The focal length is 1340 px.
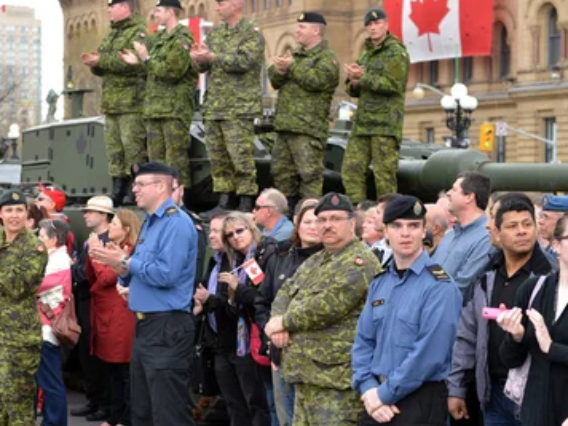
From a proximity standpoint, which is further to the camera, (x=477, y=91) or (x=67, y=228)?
(x=477, y=91)

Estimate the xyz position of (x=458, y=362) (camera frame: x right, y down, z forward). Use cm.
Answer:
(100, 86, 766)

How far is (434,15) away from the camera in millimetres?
54859

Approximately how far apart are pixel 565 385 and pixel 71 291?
6296 millimetres

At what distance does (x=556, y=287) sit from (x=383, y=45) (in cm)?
575

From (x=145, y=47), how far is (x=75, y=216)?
2.07 metres

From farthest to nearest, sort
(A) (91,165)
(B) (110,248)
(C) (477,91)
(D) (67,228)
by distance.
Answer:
(C) (477,91) > (A) (91,165) > (D) (67,228) > (B) (110,248)

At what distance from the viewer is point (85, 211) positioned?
518 inches

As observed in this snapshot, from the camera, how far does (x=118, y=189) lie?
13862 millimetres

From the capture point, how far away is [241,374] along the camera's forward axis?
32.6 feet

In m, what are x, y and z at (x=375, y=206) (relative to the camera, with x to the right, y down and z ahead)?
(0.69, -0.05, 10.05)

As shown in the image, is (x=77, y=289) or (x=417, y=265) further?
(x=77, y=289)

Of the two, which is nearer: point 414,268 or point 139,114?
point 414,268

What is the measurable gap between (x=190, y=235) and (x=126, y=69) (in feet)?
17.4

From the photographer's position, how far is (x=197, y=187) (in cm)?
1356

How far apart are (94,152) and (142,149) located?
137 centimetres

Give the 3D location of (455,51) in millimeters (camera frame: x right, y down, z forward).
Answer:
(6937, -6517, 54047)

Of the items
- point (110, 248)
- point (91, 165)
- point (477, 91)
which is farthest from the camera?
point (477, 91)

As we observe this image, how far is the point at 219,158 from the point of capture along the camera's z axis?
12.6 m

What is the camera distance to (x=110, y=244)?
28.0 ft

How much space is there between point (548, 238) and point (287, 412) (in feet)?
6.86

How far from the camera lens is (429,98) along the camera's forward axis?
195 feet

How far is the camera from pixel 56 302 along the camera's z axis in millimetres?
11538
